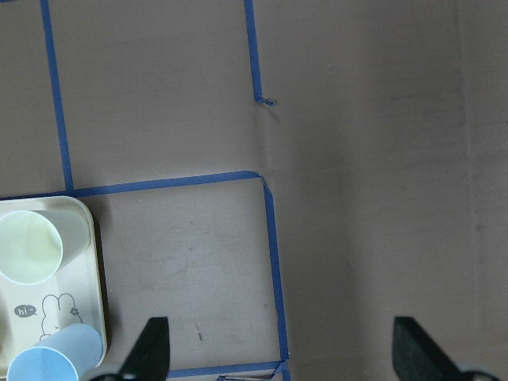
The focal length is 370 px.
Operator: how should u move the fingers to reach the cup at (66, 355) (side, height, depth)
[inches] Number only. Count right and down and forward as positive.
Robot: (-8.3, +5.4, +8.1)
